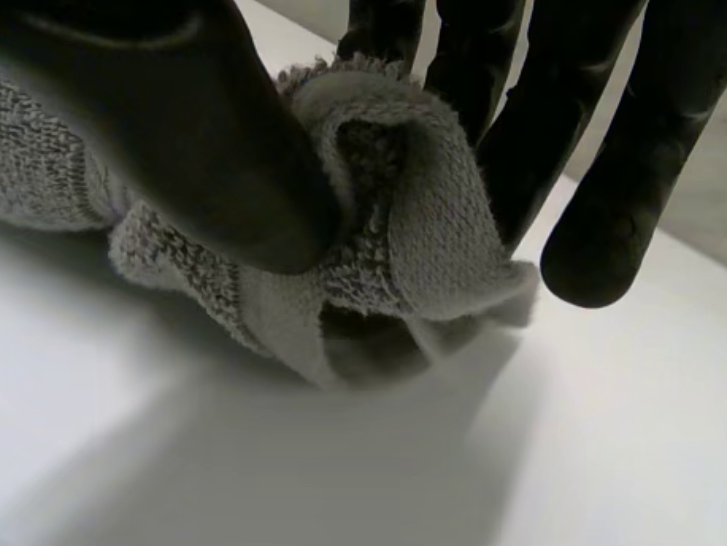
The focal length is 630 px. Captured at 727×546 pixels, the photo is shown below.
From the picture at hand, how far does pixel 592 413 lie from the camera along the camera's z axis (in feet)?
1.044

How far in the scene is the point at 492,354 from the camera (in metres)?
0.320

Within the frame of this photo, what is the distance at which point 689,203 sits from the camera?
0.547m

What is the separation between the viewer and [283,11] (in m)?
0.645

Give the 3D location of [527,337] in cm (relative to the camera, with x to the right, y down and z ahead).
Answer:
(9.1, 3.6, 34.2)

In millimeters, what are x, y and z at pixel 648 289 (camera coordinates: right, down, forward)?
(210, 12, 451)

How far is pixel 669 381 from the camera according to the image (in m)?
0.367

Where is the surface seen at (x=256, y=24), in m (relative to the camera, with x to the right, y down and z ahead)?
(-0.098, -0.227, 0.591)

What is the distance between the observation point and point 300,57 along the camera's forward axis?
0.565m

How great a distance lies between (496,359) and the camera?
1.041 ft

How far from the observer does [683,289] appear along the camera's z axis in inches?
18.61

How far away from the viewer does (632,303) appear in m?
0.422
